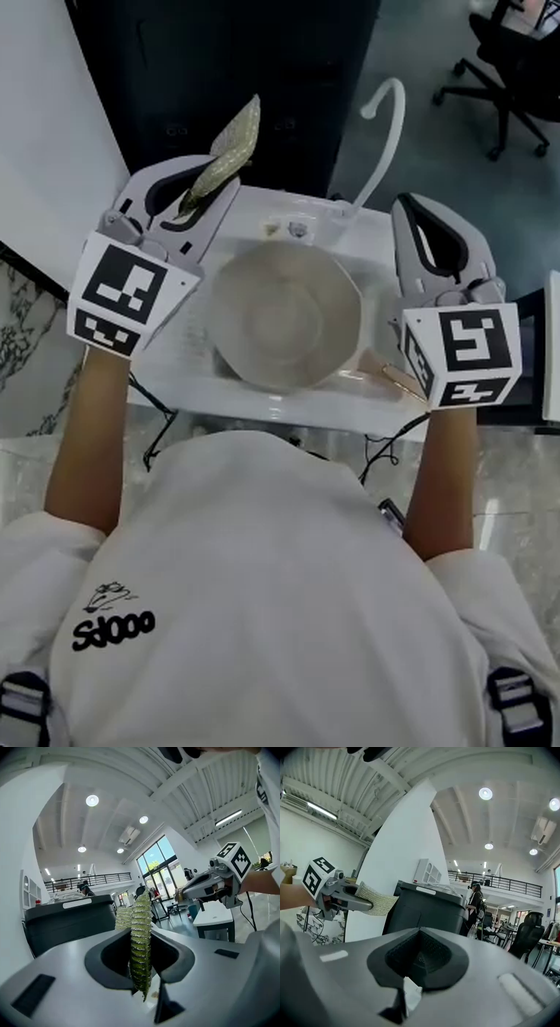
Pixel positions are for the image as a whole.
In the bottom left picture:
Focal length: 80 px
Prompt: What's the camera depth reading for the point at 92,906? Answer in a sentence.
Response: The scene depth at the point at 92,906 is 0.4 m.

Prompt: Along the viewing direction, how far away is the point at 203,828? Answer in a sentence.
Response: The camera sees the point at 203,828 at a depth of 2.3 m.

Prompt: How much distance separates the camera from the point at 89,931? Answer in a sentence.
Response: The distance from the camera to the point at 89,931 is 0.3 m.

Prompt: Which one's further back, the point at 115,812 or the scrubber located at 141,944? Answer in a sentence.
Response: Measured from the camera, the farther of the point at 115,812 and the scrubber located at 141,944 is the point at 115,812.

